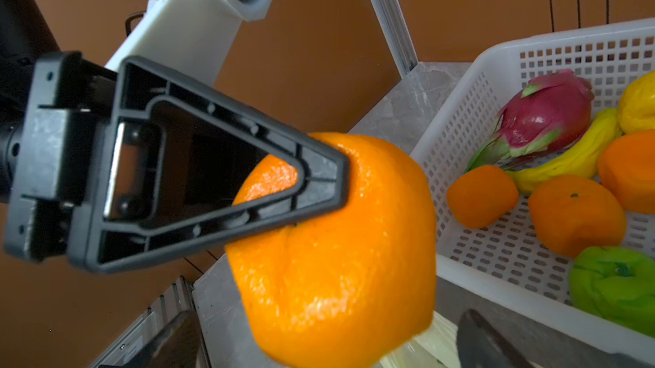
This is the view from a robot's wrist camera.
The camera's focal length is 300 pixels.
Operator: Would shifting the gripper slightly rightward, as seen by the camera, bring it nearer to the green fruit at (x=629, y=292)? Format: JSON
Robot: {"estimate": "yes"}
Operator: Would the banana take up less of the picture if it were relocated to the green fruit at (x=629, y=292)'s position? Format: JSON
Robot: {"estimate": "no"}
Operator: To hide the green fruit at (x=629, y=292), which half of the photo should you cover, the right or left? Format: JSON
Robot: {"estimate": "right"}
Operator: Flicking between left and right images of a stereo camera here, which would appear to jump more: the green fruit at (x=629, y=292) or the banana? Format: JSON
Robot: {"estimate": "the green fruit"}
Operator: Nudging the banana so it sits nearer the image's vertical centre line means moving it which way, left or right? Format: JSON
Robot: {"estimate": "left"}
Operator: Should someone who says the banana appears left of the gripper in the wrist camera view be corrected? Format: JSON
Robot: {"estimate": "yes"}
